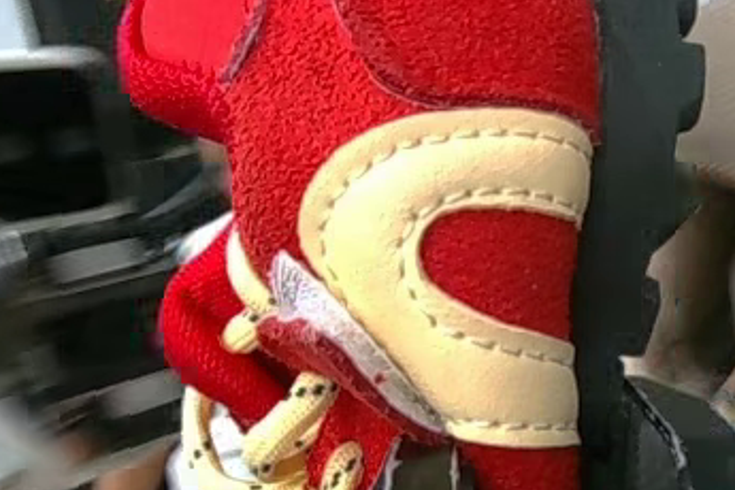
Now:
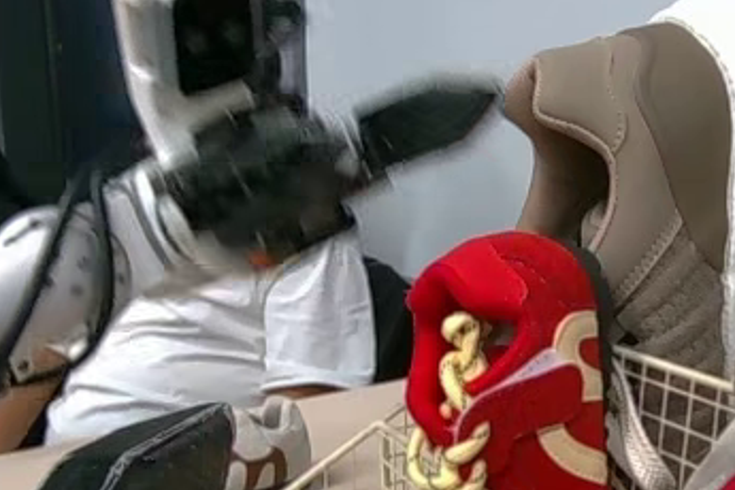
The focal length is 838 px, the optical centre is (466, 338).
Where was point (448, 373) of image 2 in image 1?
moved
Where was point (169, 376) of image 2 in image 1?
hidden
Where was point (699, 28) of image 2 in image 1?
out of view
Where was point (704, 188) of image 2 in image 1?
out of view
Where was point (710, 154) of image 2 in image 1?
out of view
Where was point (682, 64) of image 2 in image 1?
out of view
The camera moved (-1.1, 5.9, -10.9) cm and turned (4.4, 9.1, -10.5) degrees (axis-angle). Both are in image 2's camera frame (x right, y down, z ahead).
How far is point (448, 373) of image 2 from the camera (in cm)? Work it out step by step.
In image 1: it moved, so can't triangulate
Estimated depth ≈ 28.1 cm
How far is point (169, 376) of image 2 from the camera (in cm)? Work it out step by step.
In image 1: hidden, so can't triangulate
Estimated depth ≈ 101.9 cm
